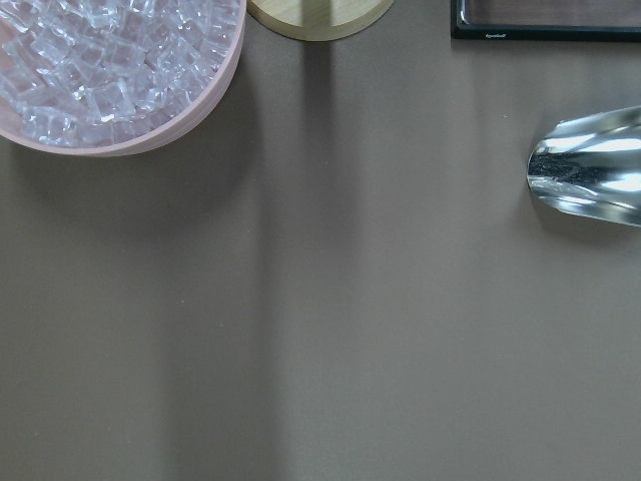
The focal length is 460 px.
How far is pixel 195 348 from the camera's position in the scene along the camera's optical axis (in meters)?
0.366

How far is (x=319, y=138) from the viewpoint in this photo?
1.235ft

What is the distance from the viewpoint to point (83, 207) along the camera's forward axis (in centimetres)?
37.3

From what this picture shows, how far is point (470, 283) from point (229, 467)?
0.237 metres

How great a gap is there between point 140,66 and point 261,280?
180mm

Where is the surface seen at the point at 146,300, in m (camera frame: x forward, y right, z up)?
(0.368, -0.139, -0.049)

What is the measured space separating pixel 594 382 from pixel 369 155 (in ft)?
0.829

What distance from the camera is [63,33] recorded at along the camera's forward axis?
33.2cm

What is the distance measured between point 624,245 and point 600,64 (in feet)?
0.491

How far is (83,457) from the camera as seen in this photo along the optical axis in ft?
1.182

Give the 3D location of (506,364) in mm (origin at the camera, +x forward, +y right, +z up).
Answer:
(365, 145, -99)

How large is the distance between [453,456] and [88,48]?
41.0cm

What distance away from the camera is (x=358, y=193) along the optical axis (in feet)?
1.226

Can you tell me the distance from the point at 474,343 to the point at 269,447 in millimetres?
180

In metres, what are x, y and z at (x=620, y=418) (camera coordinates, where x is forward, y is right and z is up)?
(0.362, 0.235, -0.141)

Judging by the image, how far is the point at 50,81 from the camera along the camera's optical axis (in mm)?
324

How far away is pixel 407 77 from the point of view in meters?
0.380

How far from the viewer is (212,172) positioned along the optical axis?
37.5 cm
